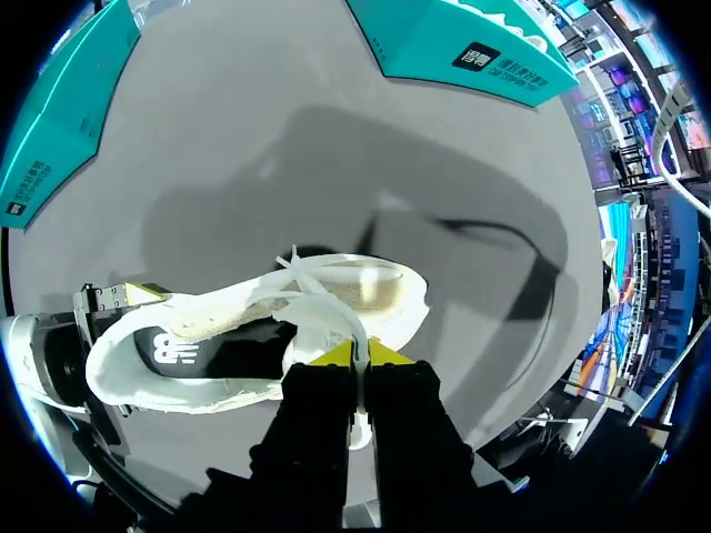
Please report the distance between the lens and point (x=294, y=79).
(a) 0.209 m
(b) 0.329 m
(a)
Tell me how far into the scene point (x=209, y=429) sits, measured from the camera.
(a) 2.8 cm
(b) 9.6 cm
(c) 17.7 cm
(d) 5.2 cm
(c)
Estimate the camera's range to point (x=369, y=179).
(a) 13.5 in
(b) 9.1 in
(b)
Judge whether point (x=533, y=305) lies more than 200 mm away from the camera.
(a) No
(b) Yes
(b)
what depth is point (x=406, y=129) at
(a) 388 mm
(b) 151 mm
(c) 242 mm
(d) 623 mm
(c)
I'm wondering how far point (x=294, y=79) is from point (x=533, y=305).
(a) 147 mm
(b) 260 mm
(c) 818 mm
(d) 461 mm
(d)
